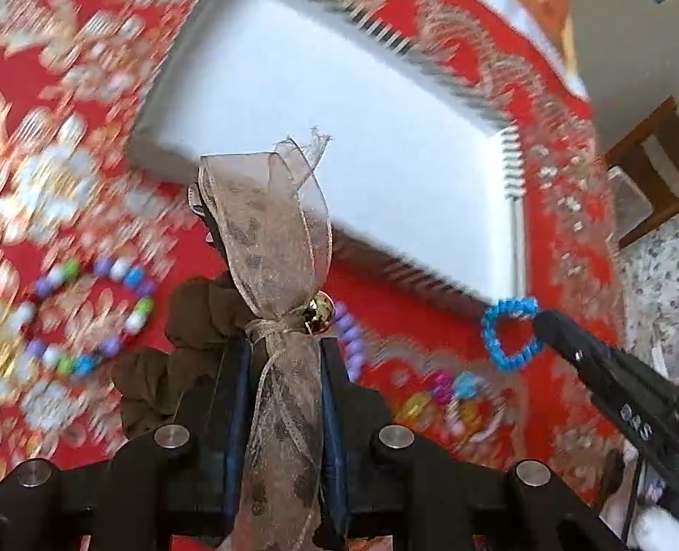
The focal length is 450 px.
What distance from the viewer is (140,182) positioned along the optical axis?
0.25m

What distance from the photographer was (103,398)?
206 mm

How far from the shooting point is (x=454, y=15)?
1.565 feet

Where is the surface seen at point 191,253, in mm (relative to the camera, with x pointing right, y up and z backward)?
(-86, 12, -255)

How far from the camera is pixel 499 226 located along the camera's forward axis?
1.381ft

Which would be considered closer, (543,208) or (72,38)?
(72,38)

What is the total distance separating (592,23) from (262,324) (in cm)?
107.7

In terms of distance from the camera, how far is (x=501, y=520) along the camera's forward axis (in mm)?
70

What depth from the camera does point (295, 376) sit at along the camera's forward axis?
0.356 ft

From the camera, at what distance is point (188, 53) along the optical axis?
0.28m

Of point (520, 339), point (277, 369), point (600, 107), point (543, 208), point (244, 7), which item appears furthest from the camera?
point (600, 107)

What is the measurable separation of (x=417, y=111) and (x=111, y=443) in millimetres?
376

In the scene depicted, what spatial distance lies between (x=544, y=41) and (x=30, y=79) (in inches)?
25.70

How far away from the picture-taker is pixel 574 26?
81.7cm

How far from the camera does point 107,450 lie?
0.20m

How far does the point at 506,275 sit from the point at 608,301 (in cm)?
28.3

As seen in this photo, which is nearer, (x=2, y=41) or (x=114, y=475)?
(x=114, y=475)

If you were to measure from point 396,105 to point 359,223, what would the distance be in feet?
0.46

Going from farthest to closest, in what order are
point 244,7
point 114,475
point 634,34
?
1. point 634,34
2. point 244,7
3. point 114,475

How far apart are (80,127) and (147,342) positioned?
0.14 m

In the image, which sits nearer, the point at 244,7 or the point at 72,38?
the point at 72,38

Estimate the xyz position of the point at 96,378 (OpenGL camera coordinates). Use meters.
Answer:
(-0.125, -0.056, -0.207)

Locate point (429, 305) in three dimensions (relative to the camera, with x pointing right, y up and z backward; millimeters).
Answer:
(70, -23, -350)
